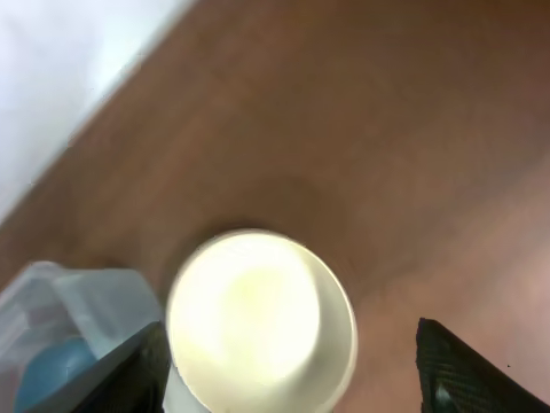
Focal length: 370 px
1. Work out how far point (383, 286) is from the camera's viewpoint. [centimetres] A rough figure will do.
The camera is separated from point (383, 286) by 39 centimetres.
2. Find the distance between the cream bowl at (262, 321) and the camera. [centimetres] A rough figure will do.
The camera is separated from the cream bowl at (262, 321) by 42 centimetres.
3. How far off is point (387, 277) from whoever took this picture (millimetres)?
From the viewpoint of this photo, point (387, 277) is 387 millimetres away.
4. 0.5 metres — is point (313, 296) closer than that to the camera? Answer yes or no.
Yes
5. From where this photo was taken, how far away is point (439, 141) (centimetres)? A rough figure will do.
The z-distance from the camera to point (439, 141) is 38 centimetres.
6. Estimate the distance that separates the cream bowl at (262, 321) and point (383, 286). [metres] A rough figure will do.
In the real scene, the cream bowl at (262, 321) and point (383, 286) are separated by 0.14 metres, point to point.
